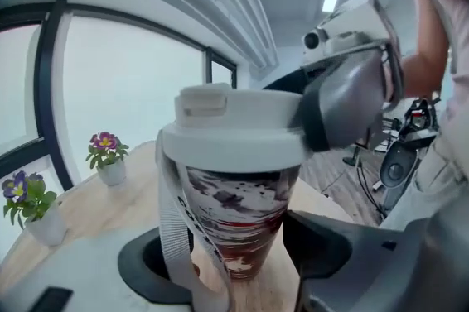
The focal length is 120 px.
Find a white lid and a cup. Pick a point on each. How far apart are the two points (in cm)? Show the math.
White lid: pixel (225, 122), depth ≈ 5.0 cm
Cup: pixel (239, 208), depth ≈ 6.2 cm
Offset across the image ≈ 4.2 cm
Depth offset = 6.2 - 5.0 = 1.2 cm
Total distance = √(offset across the image² + depth offset²) = √(4.2² + 1.2²) = 4.4 cm
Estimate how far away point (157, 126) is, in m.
1.063
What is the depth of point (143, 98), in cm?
88.4
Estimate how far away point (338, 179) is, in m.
1.823
